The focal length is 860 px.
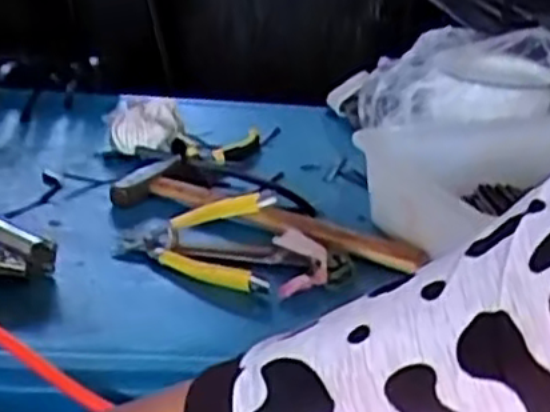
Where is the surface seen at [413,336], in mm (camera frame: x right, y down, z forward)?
(35, 33, 217)

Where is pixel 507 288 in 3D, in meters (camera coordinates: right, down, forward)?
(0.057, 0.020, 0.210)

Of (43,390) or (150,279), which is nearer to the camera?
(43,390)

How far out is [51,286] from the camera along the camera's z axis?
0.612m

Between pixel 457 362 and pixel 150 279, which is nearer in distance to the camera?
pixel 457 362

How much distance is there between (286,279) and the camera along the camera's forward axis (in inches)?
25.29

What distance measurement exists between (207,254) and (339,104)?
1.299 ft

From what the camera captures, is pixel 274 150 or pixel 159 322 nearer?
pixel 159 322

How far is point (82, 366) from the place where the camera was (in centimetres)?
52.9

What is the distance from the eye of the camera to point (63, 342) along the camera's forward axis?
0.542 meters

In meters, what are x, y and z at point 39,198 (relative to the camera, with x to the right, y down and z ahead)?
(-0.205, -0.007, 0.752)

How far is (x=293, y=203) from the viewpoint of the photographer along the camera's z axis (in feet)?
2.440

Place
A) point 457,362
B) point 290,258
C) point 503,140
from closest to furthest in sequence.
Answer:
point 457,362 < point 290,258 < point 503,140

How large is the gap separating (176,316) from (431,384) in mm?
397

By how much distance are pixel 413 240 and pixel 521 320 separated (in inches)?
18.44

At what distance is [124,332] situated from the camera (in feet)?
1.854

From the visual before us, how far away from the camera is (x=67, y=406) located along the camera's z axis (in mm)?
514

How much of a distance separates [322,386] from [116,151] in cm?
62.8

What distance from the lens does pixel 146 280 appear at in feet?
2.073

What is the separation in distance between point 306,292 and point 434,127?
295mm

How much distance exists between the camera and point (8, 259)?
607 mm

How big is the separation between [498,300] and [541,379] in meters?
0.021

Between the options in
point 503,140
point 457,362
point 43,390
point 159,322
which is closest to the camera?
point 457,362
